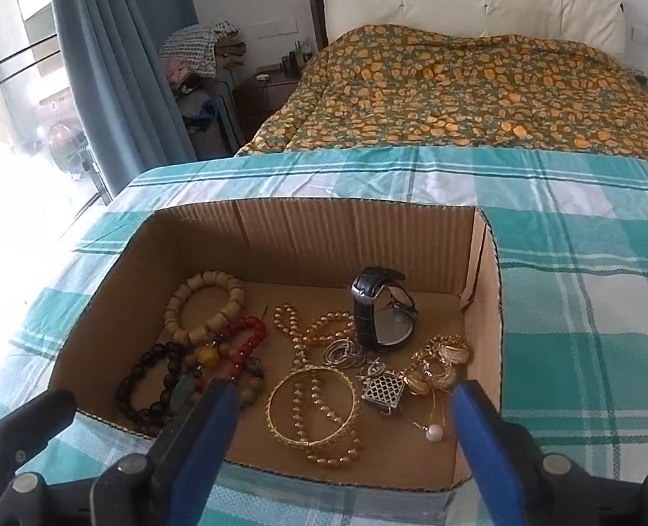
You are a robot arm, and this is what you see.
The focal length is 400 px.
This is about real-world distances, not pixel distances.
Input: Could you work out the distance between point <555, 51> and point <444, 71>?
Output: 2.1 feet.
Input: depth of point <310, 431>
Output: 0.8 feet.
Input: checking depth order, point <620, 214> or point <555, 51> nearer the camera?
Output: Point <620, 214>.
